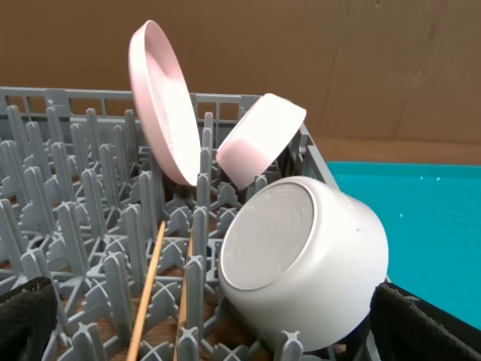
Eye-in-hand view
[request] If the gripper were to line up with the teal tray at x=455, y=210, would it shift left or right? Tell me briefly.
[reply] That's right.
[request] Is the small bowl at x=305, y=258 right of the gripper or left of it? Tell me briefly.
[reply] For the small bowl at x=305, y=258, it's right.
[request] What's the depth of the small bowl at x=305, y=258 in this frame? Tell me briefly.
[reply] Roughly 17.7 cm.
[request] Tell me whether the hand should shift up or down, as the wrist camera sees it, to point at the thin wooden chopstick at x=140, y=308. Tell me briefly.
[reply] Move the hand down.
[request] How far are the tips of the gripper jaws from the dish rack at x=35, y=197? Tell me briefly.
[reply] Roughly 29.3 cm.
[request] left or right for the thin wooden chopstick at x=140, y=308
Tell me briefly.
[reply] Left, as far as I can tell.
